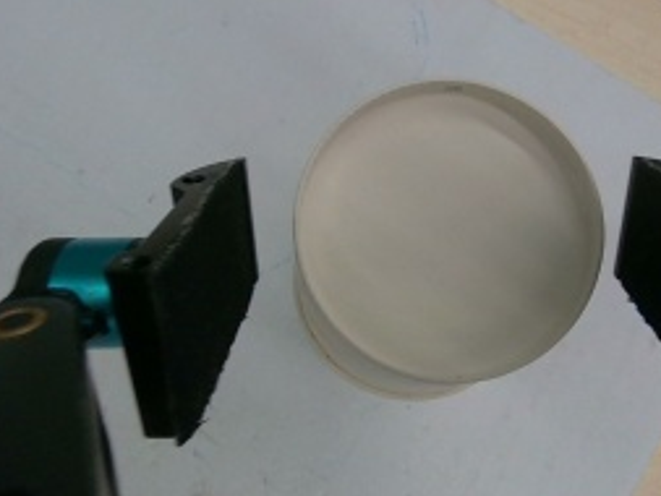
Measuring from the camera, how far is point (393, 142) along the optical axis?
0.10m

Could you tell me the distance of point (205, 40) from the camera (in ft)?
0.99

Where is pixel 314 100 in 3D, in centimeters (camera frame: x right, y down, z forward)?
(-0.7, -7.6, 29.4)

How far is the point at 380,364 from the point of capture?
0.316 feet

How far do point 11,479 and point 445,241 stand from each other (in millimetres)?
70

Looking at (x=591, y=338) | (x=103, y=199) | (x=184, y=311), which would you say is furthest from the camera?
(x=103, y=199)

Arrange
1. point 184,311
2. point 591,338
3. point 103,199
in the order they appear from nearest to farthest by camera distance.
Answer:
point 184,311
point 591,338
point 103,199

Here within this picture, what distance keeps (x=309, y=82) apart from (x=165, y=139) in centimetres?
7.8

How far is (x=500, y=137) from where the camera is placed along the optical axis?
0.333ft

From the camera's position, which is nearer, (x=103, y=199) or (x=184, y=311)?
(x=184, y=311)

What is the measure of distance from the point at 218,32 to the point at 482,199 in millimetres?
243

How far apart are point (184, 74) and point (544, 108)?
187 mm

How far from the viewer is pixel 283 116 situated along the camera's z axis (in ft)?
0.96

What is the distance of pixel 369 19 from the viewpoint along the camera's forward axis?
30.0cm

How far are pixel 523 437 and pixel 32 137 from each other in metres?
0.28

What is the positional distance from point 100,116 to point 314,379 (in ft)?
0.56

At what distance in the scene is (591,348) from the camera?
0.26 metres

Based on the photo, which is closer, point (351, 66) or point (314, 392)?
point (314, 392)

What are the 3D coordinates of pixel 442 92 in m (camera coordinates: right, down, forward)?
(0.021, -0.028, 0.101)

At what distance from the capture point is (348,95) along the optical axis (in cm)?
29.3

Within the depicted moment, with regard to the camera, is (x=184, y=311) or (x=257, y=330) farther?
(x=257, y=330)

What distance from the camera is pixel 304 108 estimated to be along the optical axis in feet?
0.96

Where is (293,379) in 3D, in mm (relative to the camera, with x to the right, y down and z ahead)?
(-16, 61, 270)
